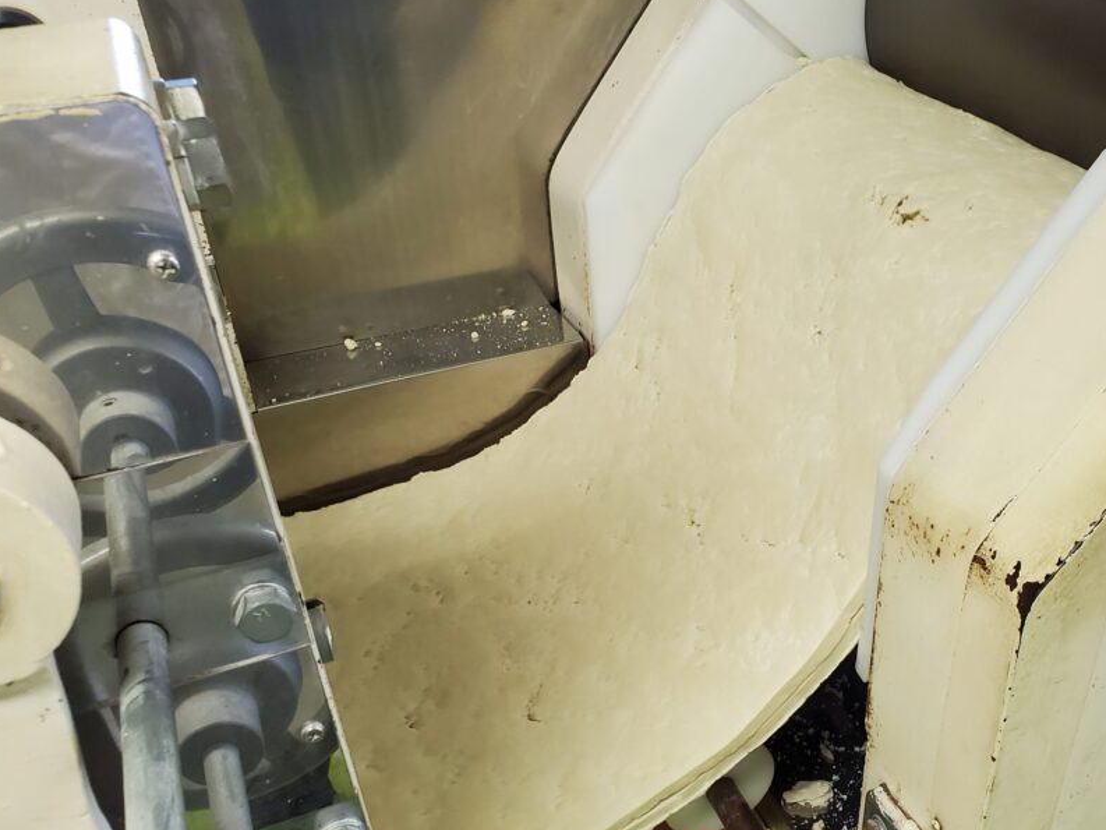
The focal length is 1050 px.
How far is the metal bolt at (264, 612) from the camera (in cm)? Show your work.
Edge pixels: (232, 612), (296, 612)
Physical size ≈ 2.4 cm
Size in pixels = 296 - 232 = 64 px
Depth = focal length · physical size / size in pixels = 1050 · 2.4 / 64 = 39.4 cm
